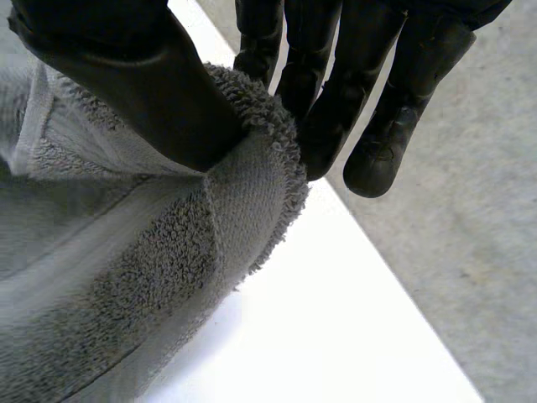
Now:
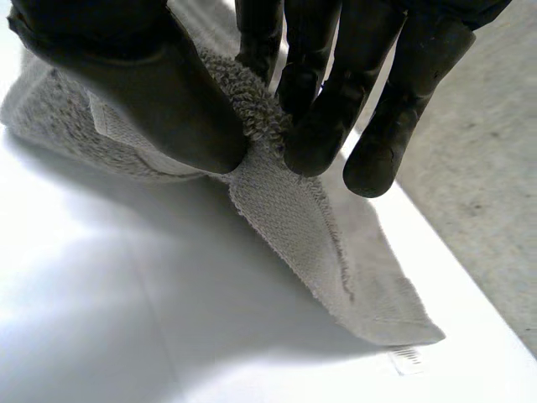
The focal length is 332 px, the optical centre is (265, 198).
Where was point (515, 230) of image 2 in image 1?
[409, 213]
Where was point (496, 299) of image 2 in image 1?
[395, 268]
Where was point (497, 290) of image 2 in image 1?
[396, 261]
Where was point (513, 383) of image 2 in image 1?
[391, 334]
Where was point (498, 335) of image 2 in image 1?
[390, 298]
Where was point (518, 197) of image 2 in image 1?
[411, 186]
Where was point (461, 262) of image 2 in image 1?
[371, 239]
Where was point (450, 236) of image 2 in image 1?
[363, 218]
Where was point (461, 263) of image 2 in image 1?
[371, 240]
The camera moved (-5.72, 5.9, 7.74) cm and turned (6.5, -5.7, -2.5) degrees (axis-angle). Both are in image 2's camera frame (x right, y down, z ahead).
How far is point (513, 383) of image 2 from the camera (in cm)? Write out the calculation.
In image 1: (391, 334)
Lens distortion: small
With the camera's turn undone = (391, 334) rotated by (-6.5, 5.7, 2.5) degrees = (432, 395)
Disparity in x = 432 - 513 = -81 px
Pixels from centre = 432 - 265 = 167 px
Depth = (focal length × move right - pixels from centre × move ahead) / disparity = (332 × (-5.72) - 167 × 7.74) / (-81) = (-1899.04 - 1292.58) / (-81) = -3191.62 / (-81) = 39.4 cm
